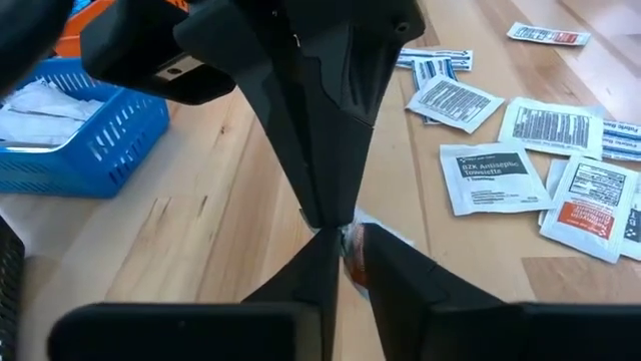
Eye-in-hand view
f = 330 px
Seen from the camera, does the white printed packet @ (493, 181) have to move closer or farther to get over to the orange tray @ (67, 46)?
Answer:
farther
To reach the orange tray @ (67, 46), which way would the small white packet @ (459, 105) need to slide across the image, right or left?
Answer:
left
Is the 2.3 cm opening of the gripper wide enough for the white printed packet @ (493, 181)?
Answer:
no
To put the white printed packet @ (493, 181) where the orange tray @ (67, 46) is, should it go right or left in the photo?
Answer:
left
